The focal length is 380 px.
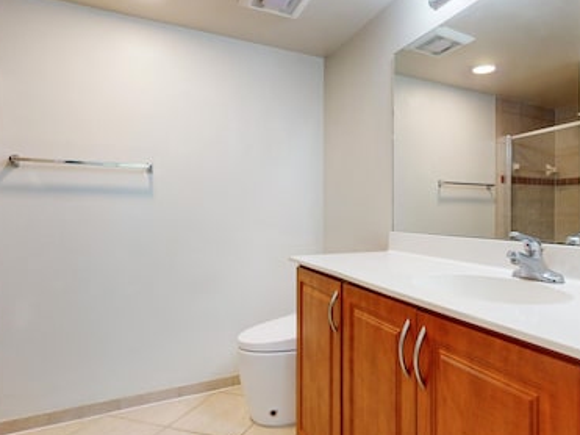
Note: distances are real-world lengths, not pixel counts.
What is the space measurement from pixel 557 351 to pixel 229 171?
201 centimetres

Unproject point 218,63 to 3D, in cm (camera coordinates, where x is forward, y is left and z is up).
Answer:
(230, 39, 89)

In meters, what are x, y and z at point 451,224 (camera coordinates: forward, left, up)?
(1.53, -0.69, -0.03)

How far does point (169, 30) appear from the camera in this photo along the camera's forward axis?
221 cm

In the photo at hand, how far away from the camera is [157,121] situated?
2.20m

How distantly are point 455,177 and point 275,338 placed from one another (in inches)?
43.2

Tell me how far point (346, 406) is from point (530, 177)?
0.98 m

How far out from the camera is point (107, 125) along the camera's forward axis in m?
2.13

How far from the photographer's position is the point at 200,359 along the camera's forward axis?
2294 millimetres

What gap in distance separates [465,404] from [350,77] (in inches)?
74.5

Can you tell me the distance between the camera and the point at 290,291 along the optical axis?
246cm

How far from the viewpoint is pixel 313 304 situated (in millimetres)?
1423

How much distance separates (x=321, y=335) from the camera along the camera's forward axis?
135 cm

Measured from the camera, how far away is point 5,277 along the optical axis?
2.01 metres

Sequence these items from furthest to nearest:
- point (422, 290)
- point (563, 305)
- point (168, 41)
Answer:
point (168, 41) → point (422, 290) → point (563, 305)

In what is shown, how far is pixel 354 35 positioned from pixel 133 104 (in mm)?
1245

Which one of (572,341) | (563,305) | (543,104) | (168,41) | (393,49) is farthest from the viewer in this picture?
(168,41)

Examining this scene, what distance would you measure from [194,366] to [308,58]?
1.98 m

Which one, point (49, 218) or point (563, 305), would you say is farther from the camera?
point (49, 218)

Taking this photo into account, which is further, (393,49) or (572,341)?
(393,49)

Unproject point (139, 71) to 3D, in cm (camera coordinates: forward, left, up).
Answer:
(217, 76, 77)

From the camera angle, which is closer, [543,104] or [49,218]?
[543,104]

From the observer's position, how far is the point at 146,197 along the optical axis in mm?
2196
